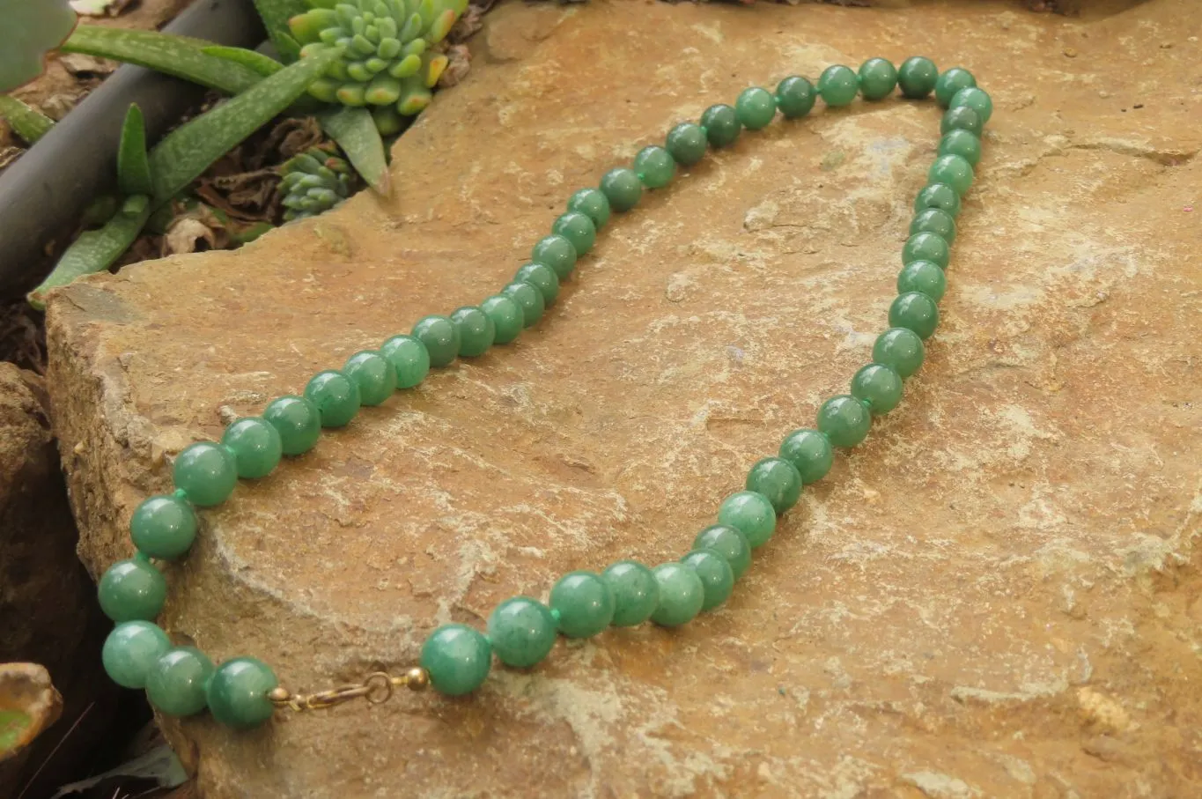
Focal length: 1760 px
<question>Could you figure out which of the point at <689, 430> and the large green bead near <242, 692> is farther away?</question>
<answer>the point at <689, 430></answer>
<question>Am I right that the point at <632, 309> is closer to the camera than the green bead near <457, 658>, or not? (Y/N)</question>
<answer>N.</answer>
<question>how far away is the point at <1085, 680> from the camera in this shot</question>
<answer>25.8 cm from the camera.</answer>
